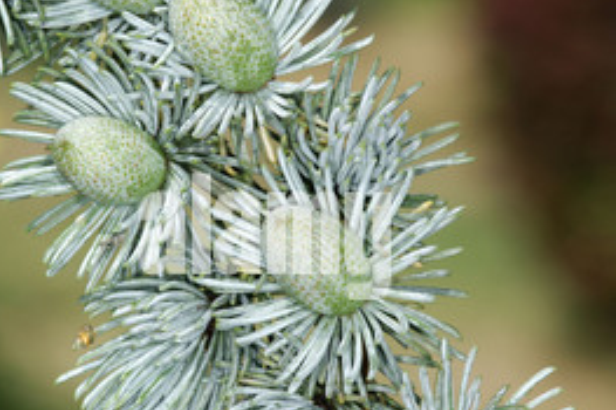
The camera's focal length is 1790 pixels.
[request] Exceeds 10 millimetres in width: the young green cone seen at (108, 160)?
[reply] yes
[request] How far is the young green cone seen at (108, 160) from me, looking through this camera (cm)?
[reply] It's roughly 66.6 centimetres from the lens.
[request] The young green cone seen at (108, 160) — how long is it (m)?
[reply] Probably 0.043 metres.
